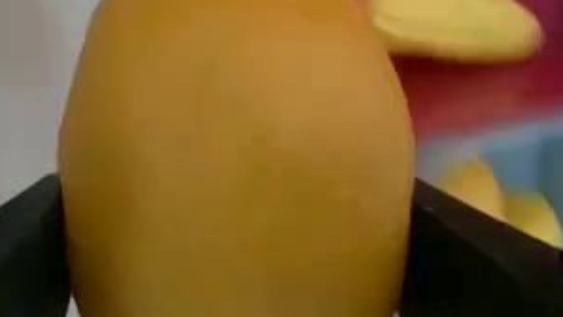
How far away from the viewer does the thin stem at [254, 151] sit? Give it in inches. I can't tell, because I don't see any thin stem.
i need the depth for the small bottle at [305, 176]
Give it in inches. I can't see the small bottle here.
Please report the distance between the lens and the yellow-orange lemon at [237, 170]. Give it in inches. about 3.1in
